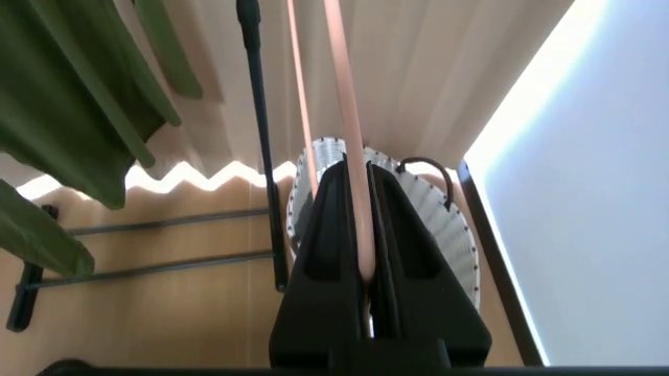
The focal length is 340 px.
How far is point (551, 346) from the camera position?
0.92m

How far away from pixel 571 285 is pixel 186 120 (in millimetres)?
1135

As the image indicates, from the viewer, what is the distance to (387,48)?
36.77 inches

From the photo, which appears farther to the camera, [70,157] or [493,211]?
[493,211]

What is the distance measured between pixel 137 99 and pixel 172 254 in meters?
0.50

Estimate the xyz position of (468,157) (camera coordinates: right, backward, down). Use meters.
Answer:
(0.521, -1.293, -0.113)

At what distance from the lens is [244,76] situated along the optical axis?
3.031 feet

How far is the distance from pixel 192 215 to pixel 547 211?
103.5 cm

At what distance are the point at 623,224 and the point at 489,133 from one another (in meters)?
0.52

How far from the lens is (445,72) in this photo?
1006 mm

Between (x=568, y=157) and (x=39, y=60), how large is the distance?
1131 millimetres

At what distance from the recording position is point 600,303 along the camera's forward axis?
77.5 cm

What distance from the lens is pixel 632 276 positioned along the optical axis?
0.70 meters

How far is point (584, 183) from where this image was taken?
815 mm

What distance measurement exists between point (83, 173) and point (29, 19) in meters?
0.28

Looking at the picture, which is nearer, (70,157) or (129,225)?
(70,157)

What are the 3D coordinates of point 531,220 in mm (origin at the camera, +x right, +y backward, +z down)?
(577, -977, 98)

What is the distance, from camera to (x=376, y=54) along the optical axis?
953 millimetres

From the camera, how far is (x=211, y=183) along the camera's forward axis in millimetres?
1122

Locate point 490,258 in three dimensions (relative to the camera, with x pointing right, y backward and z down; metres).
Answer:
(0.531, -1.131, 0.239)

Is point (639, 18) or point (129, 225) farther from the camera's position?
point (129, 225)
